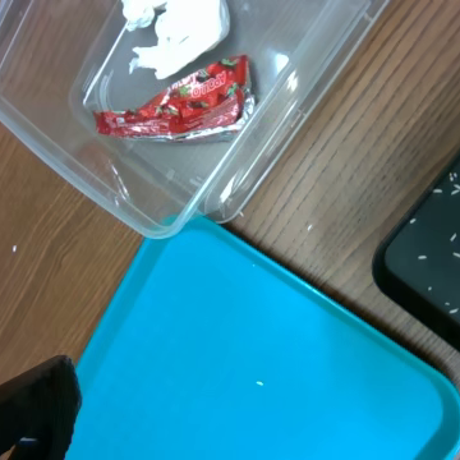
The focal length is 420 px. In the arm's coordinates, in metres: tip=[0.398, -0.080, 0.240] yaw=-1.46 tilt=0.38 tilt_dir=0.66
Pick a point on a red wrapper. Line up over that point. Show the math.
Red wrapper: at (202, 110)
Where the gripper would land: (337, 240)
Error right in the picture ≈ -0.106 m
Error up in the picture ≈ 0.101 m
Picture right, in the arm's axes = (cos(yaw), sin(yaw)) = (cos(-1.46), sin(-1.46)) = (0.111, -0.994)
Picture up, in the arm's axes = (-sin(yaw), cos(yaw)) = (0.994, 0.111)
Move = error right × picture right + error up × picture up = -0.106 × (0.111, -0.994) + 0.101 × (0.994, 0.111) = (0.089, 0.117) m
Goal = tip + move = (0.398, -0.080) + (0.089, 0.117) = (0.487, 0.037) m
Distance to move = √(0.089² + 0.117²) = 0.147 m
Lined up to begin with (within 0.02 m)? 0.147 ≥ 0.02, so no
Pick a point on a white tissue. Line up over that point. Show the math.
White tissue: at (193, 21)
Where the gripper would land: (337, 240)
Error right in the picture ≈ -0.108 m
Error up in the picture ≈ 0.165 m
Picture right, in the arm's axes = (cos(yaw), sin(yaw)) = (cos(-1.46), sin(-1.46)) = (0.111, -0.994)
Picture up, in the arm's axes = (-sin(yaw), cos(yaw)) = (0.994, 0.111)
Move = error right × picture right + error up × picture up = -0.108 × (0.111, -0.994) + 0.165 × (0.994, 0.111) = (0.152, 0.126) m
Goal = tip + move = (0.398, -0.080) + (0.152, 0.126) = (0.550, 0.046) m
Distance to move = √(0.152² + 0.126²) = 0.197 m
Lined up to begin with (within 0.02 m)? 0.197 ≥ 0.02, so no
